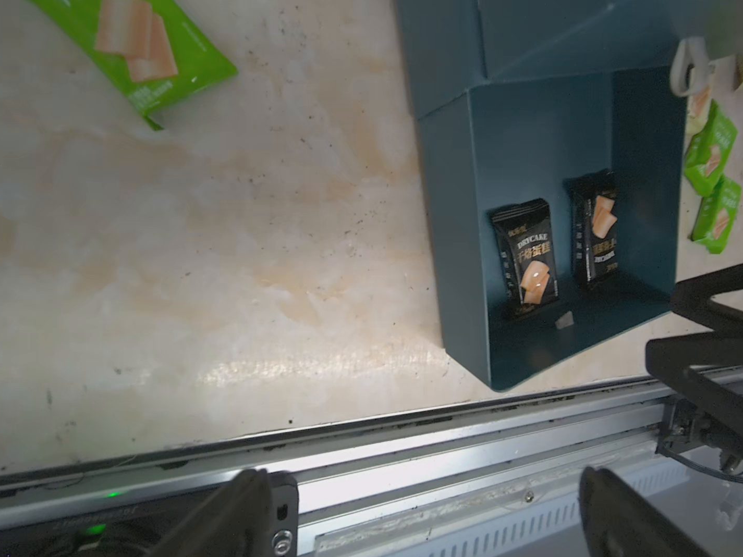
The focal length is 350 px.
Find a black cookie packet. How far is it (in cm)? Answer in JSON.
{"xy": [523, 224], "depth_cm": 26.0}
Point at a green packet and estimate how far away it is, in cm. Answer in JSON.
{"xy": [710, 146], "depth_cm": 34.2}
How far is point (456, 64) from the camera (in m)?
0.17
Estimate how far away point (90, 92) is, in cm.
15.9
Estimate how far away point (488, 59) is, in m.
0.15
